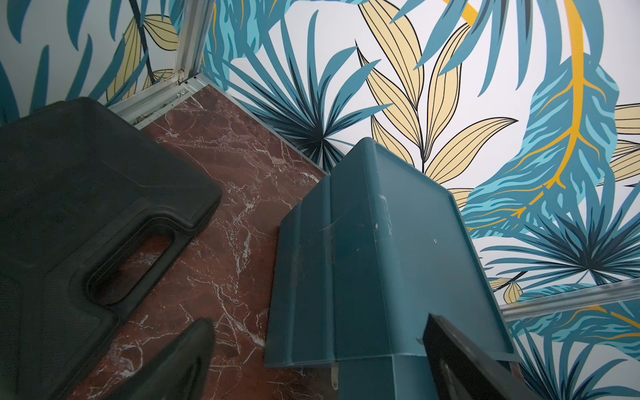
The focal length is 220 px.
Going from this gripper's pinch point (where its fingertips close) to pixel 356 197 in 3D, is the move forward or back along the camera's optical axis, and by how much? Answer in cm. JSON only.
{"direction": "forward", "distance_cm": 13.9}

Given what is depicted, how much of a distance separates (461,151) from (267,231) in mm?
444

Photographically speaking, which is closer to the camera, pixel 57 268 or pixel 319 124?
pixel 57 268

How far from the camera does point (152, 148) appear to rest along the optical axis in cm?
27.2

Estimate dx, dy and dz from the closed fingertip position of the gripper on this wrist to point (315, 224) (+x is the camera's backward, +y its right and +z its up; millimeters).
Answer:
(-192, -6, 19)

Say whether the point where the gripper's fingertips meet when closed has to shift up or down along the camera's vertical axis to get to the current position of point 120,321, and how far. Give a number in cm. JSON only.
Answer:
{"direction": "down", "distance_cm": 5.2}

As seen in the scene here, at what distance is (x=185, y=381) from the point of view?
0.080 m

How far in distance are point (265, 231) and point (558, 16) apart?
0.550m

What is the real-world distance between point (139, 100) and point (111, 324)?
0.367 metres

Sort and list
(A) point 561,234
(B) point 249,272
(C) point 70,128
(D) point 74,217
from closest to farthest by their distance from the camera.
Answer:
(D) point 74,217 < (C) point 70,128 < (B) point 249,272 < (A) point 561,234

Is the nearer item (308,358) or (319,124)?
(308,358)

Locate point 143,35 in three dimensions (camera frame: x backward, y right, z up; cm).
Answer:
(-35.8, -28.3, 24.5)

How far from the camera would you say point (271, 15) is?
40.7 centimetres

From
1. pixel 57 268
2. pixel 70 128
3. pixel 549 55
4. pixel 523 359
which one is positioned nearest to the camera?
pixel 57 268

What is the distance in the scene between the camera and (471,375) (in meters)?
0.068

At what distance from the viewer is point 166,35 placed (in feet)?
1.328

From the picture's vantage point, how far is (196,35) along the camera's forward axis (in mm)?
434

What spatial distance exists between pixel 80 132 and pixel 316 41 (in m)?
0.372

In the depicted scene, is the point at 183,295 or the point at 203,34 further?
the point at 203,34

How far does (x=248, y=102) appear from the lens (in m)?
0.523

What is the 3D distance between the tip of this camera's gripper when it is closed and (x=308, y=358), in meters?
0.147

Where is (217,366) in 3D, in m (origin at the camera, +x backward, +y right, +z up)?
(-0.262, -0.120, -0.185)

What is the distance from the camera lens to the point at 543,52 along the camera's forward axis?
0.364 m

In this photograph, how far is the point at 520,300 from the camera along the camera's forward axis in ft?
2.552

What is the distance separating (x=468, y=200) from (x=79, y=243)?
69.8cm

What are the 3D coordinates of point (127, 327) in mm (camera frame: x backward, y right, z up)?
(-235, -202, -126)

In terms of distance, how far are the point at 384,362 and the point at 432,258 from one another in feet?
0.371
